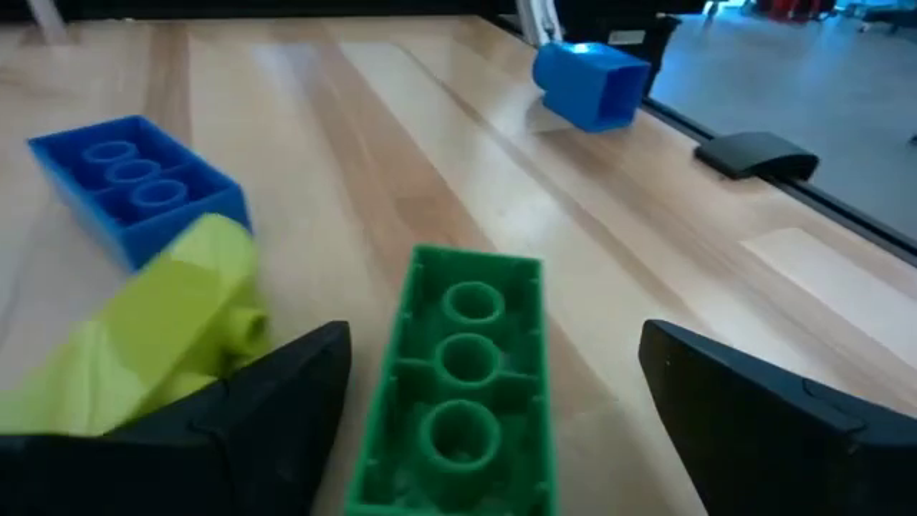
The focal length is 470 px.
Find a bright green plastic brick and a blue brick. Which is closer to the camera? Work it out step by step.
Bright green plastic brick: pixel (176, 331), depth ≈ 7.6 cm
Blue brick: pixel (591, 78), depth ≈ 21.8 cm
Comparison: 7.6 < 21.8
Closer: bright green plastic brick
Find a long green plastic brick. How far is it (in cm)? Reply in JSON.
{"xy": [476, 310], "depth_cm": 9.9}
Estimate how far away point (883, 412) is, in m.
0.065
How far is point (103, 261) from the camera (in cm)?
12.7
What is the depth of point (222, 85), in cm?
22.5
